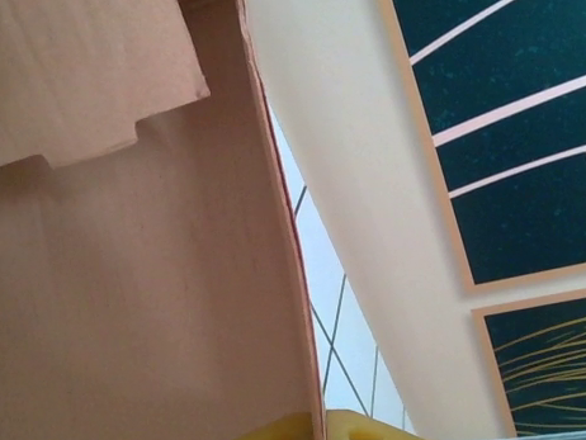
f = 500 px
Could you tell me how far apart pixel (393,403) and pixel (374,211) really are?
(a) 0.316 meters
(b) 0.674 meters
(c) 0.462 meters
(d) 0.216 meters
d
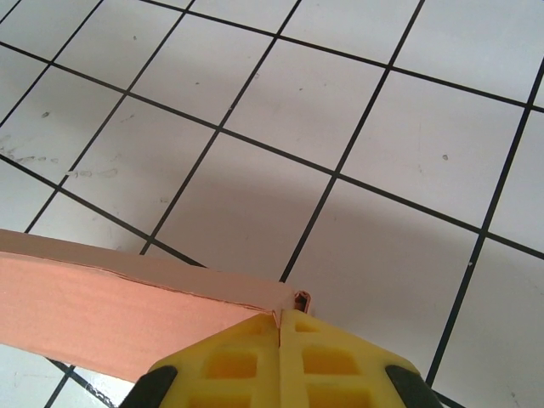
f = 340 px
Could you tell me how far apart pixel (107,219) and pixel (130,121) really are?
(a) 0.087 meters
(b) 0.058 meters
a
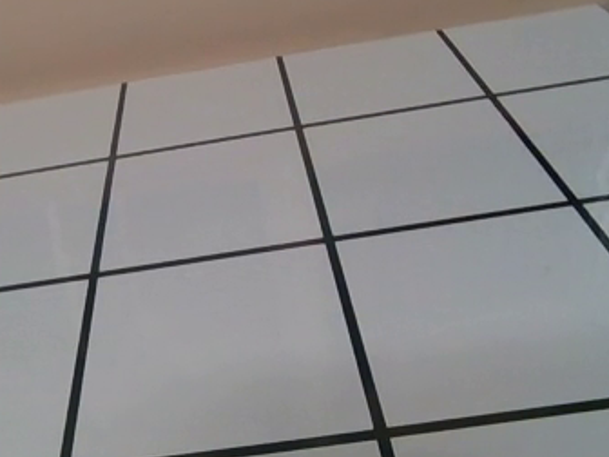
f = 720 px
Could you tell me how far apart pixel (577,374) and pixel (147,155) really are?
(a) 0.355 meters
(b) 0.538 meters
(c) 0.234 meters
c
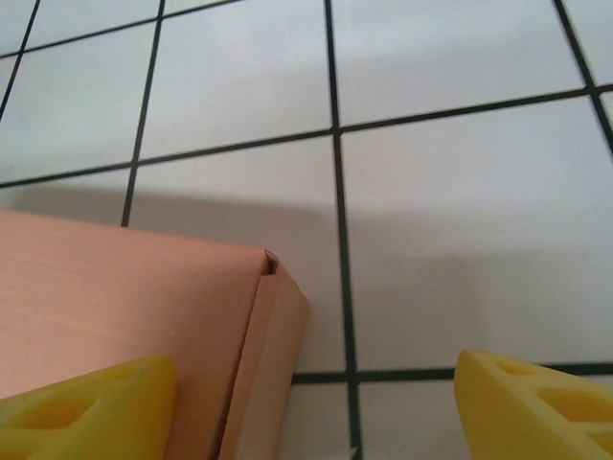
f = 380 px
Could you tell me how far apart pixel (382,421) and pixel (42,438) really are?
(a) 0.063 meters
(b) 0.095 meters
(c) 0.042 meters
b
